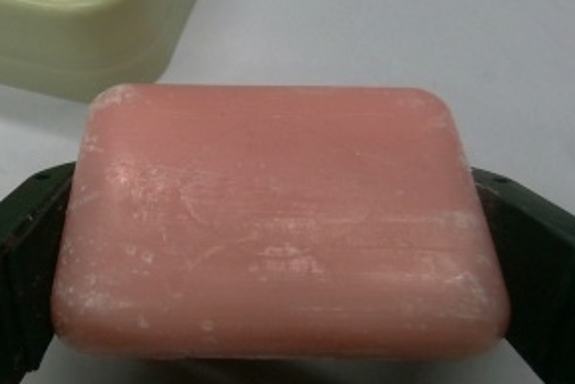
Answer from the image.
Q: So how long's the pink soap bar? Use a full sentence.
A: The object referred to as the pink soap bar is roughly 6.8 centimeters long.
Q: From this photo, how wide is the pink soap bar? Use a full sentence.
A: From the image, the width of the pink soap bar is estimated at 4.7 centimeters.
